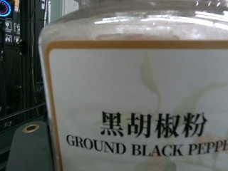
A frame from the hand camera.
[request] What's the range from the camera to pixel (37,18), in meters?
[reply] 1.231m
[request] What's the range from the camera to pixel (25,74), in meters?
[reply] 1.275m
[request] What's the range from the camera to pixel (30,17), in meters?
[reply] 1.178m
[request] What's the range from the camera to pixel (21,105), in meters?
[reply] 1.345m
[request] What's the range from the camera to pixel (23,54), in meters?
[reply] 1.241m
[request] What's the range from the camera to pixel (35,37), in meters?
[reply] 1.241m
